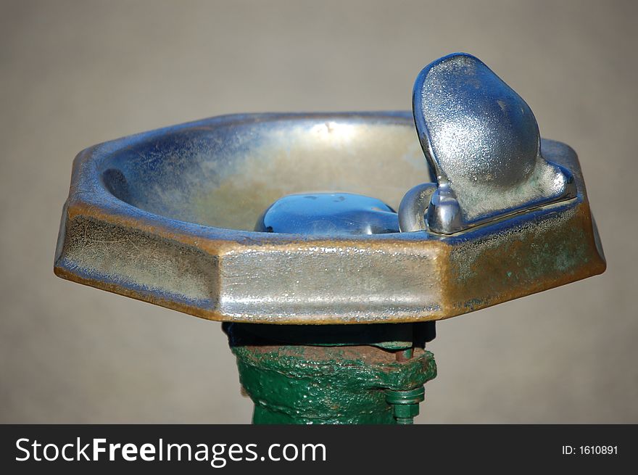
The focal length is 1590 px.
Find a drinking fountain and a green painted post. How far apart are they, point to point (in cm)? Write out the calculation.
Drinking fountain: pixel (337, 236), depth ≈ 76.4 cm
Green painted post: pixel (329, 380), depth ≈ 88.7 cm
Difference across the image ≈ 8.0 cm
Depth difference = 88.7 - 76.4 = 12.3 cm
Distance = √(difference across the image² + depth difference²) = √(8.0² + 12.3²) = 14.7 cm
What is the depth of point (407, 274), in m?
0.759
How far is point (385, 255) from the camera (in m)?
0.757
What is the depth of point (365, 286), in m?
0.761
